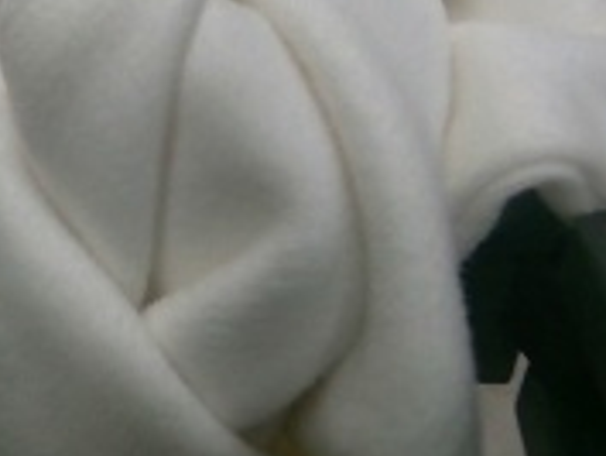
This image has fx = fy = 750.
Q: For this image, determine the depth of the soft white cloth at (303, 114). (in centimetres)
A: About 7.3 cm
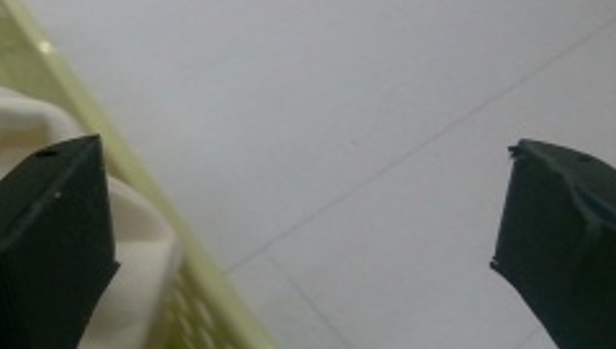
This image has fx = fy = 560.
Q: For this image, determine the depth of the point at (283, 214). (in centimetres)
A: About 23.8 cm
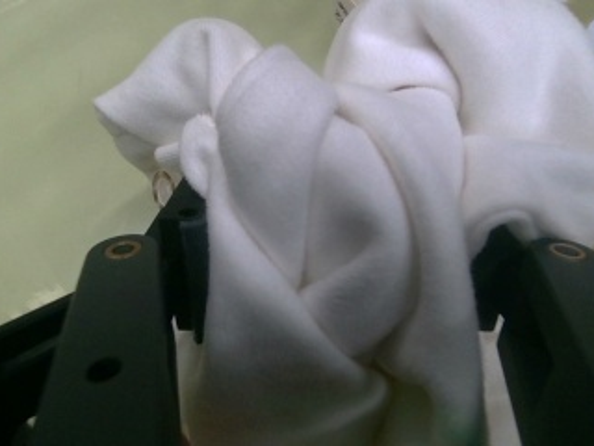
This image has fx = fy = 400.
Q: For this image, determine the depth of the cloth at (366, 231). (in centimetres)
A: About 7.3 cm
